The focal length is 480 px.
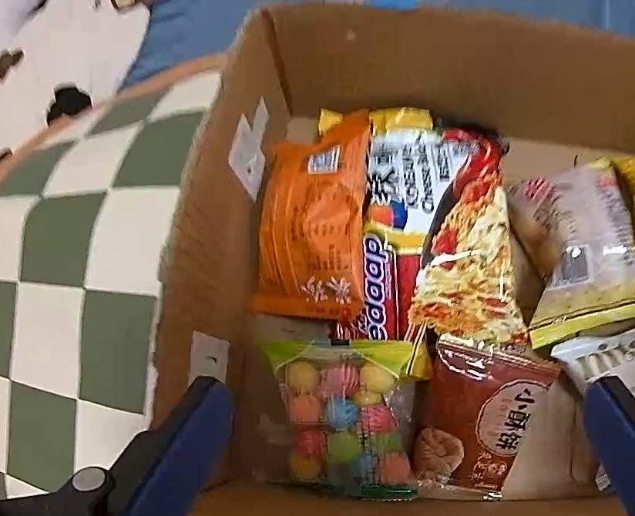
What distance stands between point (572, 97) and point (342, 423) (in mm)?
228

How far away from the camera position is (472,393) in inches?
8.43

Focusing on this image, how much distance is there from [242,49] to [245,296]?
0.430ft

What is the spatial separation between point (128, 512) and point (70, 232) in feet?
0.953

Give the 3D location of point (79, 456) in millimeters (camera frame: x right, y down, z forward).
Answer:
(-165, 131, 270)

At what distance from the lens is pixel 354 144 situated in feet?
0.798

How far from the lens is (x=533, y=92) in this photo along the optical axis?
0.246 meters

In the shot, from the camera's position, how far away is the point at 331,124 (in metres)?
0.286

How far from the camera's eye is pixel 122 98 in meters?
0.429

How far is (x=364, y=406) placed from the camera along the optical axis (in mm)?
226

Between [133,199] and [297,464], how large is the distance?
0.203 m

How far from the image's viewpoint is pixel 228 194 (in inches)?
9.15

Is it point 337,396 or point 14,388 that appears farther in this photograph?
point 14,388

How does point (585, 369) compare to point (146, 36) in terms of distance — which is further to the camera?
point (146, 36)

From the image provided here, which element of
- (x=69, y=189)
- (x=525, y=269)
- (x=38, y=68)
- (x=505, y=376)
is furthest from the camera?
(x=38, y=68)

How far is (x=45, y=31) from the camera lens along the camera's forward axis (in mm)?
845

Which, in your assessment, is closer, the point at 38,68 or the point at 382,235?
the point at 382,235

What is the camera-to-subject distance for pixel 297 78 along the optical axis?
270mm

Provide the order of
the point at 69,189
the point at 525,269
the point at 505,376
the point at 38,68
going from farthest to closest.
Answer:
the point at 38,68 > the point at 69,189 > the point at 525,269 > the point at 505,376

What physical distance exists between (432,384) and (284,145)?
15.9cm

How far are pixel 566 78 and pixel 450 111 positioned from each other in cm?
7.6

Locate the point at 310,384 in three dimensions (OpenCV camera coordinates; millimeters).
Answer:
(-4, 63, 231)

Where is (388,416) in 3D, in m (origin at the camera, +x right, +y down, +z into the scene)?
(0.034, 0.079, 0.224)
